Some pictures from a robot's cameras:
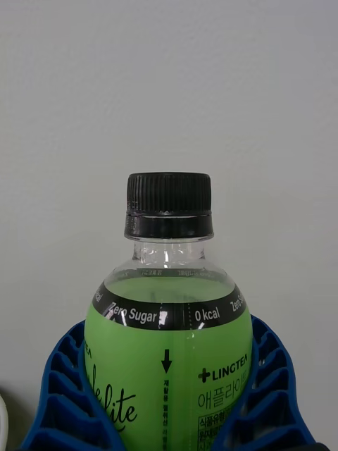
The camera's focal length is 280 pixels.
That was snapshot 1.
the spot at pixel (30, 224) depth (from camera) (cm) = 20.7
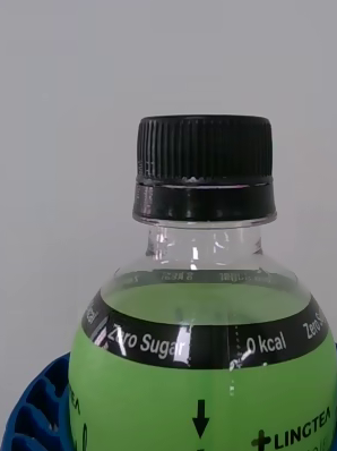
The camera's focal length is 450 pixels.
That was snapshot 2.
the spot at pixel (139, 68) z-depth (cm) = 36.2
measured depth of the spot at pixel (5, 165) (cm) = 39.8
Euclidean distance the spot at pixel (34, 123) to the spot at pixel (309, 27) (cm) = 24.0
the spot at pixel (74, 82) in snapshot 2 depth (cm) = 37.5
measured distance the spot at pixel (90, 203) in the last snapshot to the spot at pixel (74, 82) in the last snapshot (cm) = 10.3
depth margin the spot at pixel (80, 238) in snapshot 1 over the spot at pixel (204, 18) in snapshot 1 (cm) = 3.8
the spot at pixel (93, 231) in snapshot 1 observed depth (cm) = 20.9
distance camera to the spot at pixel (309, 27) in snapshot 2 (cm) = 32.5
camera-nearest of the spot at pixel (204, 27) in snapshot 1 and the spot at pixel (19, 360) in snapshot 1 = spot at pixel (204, 27) in snapshot 1
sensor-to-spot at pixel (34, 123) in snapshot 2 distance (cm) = 38.7
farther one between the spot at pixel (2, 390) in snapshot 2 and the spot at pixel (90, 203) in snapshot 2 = spot at pixel (2, 390) in snapshot 2
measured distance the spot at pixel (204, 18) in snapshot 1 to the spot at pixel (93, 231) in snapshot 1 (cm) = 16.1
